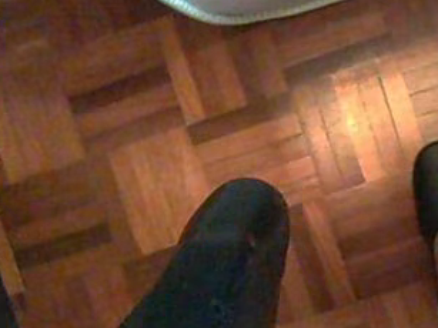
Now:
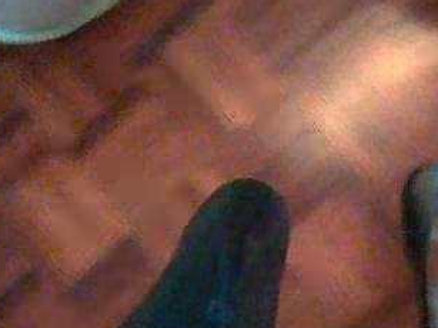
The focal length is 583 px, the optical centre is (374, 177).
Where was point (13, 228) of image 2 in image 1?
[105, 178]
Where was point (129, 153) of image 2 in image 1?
[251, 156]
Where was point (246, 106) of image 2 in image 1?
[383, 160]
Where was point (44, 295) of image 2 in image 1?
[109, 254]
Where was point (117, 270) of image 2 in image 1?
hidden
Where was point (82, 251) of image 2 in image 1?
[164, 228]
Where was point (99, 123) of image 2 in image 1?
[234, 116]
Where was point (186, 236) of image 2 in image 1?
on the gripper
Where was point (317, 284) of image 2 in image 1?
out of view
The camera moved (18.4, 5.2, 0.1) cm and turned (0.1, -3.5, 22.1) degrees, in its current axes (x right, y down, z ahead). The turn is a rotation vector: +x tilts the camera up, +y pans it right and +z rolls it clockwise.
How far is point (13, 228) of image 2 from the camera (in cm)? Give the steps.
Same point in image 1: (105, 178)
Lens distortion: small
Corrected for the turn = (105, 178) rotated by (-0.1, 3.5, -22.1) degrees = (166, 271)
Disparity in x = 166 − 13 = 153 px
Pixels from centre = 166 − 374 = -208 px
Depth = (focal length × move right − pixels from centre × move ahead) / disparity = (583 × 18.4 − (-208) × 0.1) / 153 = (10727.2 − (-20.8)) / 153 = 10748 / 153 = 70.2 cm
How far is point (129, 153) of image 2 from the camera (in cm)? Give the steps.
Same point in image 1: (251, 156)
Lens distortion: small
Corrected for the turn = (251, 156) rotated by (-0.1, 3.5, -22.1) degrees = (288, 198)
Disparity in x = 288 − 129 = 159 px
Pixels from centre = 288 − 374 = -86 px
Depth = (focal length × move right − pixels from centre × move ahead) / disparity = (583 × 18.4 − (-86) × 0.1) / 159 = (10727.2 − (-8.6)) / 159 = 10735.8 / 159 = 67.5 cm
